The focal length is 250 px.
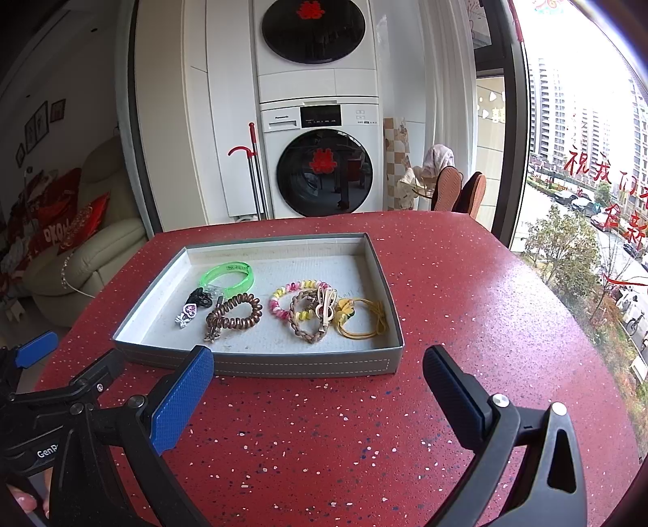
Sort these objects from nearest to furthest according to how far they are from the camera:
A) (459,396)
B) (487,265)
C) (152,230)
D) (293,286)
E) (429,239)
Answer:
(459,396)
(293,286)
(487,265)
(429,239)
(152,230)

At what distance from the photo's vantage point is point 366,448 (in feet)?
0.48

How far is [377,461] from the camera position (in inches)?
5.36

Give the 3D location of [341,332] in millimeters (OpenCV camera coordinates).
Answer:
(24, 53, 237)

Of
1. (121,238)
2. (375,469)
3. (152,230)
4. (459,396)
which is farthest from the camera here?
(152,230)

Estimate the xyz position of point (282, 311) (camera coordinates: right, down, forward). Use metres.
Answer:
(-0.036, 0.036, 0.260)

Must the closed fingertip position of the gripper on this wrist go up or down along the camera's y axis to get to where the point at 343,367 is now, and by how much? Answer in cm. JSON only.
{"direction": "down", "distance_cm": 3.7}

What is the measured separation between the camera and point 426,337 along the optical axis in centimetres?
22.9

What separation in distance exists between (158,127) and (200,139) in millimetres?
221

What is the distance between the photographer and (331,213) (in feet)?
4.34

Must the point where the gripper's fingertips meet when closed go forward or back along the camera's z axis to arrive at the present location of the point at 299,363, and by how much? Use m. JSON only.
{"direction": "forward", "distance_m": 0.058}

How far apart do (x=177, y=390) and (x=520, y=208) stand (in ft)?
4.12

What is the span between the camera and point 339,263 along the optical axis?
0.35m

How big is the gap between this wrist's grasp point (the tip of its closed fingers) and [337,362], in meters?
0.07

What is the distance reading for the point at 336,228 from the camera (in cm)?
45.9

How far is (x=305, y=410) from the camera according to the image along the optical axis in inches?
7.01

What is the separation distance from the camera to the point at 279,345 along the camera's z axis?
232 mm

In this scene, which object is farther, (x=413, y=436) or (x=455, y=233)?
(x=455, y=233)

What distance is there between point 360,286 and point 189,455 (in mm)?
256

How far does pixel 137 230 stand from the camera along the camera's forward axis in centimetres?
100.0

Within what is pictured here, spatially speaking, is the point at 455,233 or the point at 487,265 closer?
the point at 487,265

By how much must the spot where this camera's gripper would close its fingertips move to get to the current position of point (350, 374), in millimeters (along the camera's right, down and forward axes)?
(27, 45, 68)

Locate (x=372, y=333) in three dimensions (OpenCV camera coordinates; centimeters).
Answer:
(5.4, 5.5, 23.4)

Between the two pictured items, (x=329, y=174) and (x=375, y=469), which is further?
(x=329, y=174)

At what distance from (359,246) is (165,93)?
1057 millimetres

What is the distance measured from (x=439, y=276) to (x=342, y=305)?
0.15 meters

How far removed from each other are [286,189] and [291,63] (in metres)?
0.69
